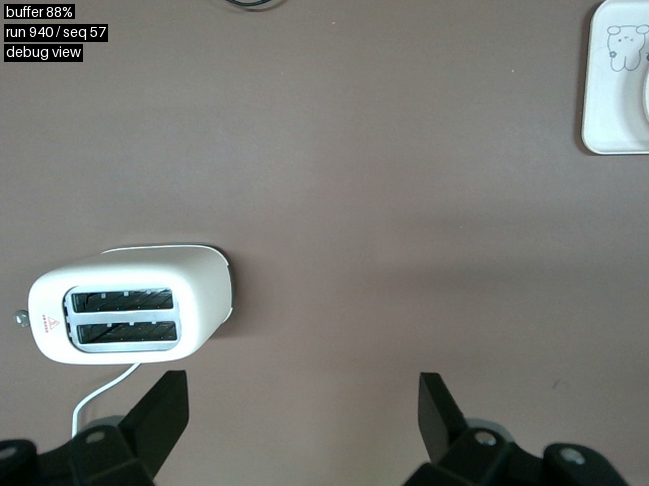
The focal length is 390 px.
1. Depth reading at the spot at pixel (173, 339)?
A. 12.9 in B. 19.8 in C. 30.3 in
B.
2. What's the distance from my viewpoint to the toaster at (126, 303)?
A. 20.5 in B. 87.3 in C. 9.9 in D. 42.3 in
A.
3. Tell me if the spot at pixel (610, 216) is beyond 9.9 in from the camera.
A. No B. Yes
B.
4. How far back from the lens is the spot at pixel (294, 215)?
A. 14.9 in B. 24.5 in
B.
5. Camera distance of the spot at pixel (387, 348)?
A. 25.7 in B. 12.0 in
A.
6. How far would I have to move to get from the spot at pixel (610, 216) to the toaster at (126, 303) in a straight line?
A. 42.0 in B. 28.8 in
B.
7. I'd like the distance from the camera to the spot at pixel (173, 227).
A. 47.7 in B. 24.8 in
B.
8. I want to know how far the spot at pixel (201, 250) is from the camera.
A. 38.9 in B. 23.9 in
B.
